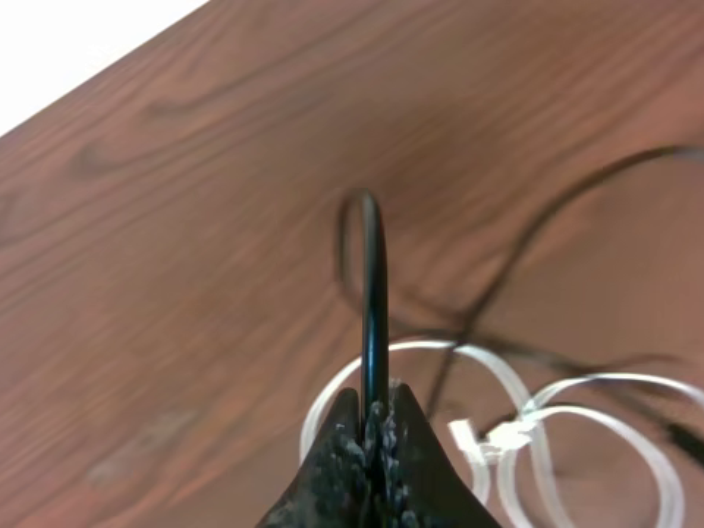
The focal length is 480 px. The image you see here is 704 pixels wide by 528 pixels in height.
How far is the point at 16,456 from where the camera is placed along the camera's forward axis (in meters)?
0.332

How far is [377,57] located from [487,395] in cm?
26.2

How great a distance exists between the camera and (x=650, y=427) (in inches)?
10.28

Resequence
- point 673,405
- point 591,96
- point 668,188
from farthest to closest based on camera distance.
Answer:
point 591,96, point 668,188, point 673,405

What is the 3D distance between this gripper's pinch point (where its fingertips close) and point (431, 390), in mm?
206

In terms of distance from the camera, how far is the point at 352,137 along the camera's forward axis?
1.160ft

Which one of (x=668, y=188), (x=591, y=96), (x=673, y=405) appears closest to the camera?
(x=673, y=405)

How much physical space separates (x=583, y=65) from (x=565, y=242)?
136mm

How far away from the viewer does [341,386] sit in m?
0.302

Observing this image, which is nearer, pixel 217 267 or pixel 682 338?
pixel 682 338

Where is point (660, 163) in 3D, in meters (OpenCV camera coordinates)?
(0.201, -0.066, 0.302)

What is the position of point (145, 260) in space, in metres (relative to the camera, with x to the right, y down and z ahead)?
(-0.153, -0.003, 0.357)

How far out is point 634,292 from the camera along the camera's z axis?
0.929ft

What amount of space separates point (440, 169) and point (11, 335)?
0.341m

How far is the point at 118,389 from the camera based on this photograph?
33.2cm

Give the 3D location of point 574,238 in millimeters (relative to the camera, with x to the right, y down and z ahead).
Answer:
(142, -16, 300)

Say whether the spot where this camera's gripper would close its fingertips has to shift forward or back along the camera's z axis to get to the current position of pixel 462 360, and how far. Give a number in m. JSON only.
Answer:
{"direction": "forward", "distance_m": 0.197}

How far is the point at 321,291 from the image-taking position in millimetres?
323

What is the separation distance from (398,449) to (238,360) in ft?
0.882

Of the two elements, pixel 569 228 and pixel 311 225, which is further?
pixel 311 225

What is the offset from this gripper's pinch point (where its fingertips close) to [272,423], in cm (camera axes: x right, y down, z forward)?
(-5.3, 6.7, 21.0)

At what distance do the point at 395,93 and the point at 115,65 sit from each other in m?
0.252

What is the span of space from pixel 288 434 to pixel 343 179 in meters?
0.178

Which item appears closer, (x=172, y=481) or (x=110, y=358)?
(x=172, y=481)

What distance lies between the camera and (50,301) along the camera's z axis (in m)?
0.362

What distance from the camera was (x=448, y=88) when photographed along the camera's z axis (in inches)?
13.75

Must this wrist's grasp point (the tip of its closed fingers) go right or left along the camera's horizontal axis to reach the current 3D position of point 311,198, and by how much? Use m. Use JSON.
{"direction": "left", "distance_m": 0.031}
